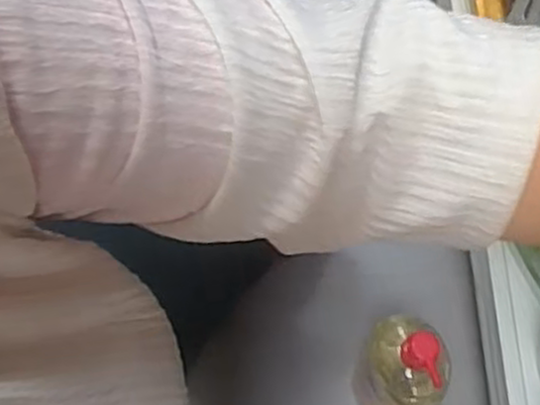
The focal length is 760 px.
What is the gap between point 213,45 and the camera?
10.47 inches

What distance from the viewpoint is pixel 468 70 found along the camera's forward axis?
294mm

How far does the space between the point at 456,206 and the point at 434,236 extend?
0.023m

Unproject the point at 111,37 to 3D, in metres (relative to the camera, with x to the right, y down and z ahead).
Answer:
(-0.050, -0.052, 0.244)

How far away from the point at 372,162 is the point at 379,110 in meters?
0.023

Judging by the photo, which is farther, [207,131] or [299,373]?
[299,373]

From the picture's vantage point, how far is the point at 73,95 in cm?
23.7

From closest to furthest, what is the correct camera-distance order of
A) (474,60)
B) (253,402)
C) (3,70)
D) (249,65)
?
(3,70), (249,65), (474,60), (253,402)

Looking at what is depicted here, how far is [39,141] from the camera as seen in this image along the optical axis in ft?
0.772

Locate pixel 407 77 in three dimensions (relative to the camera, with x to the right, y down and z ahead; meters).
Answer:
(0.053, -0.048, 0.292)

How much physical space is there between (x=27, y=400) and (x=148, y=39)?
12.9cm

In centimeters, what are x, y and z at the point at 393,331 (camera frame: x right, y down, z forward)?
(12.5, 13.0, 75.9)

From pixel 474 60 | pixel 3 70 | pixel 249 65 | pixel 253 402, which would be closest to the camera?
pixel 3 70

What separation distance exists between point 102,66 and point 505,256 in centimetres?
60.4

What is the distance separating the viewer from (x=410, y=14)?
305mm

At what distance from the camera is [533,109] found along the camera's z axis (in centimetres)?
28.8

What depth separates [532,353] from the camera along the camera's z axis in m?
0.740

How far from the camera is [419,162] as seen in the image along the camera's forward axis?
0.993 feet

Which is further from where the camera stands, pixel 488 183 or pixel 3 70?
pixel 488 183

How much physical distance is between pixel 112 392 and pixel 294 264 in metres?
0.639

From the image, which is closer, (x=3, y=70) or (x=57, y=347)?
(x=3, y=70)

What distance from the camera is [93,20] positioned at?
0.790ft
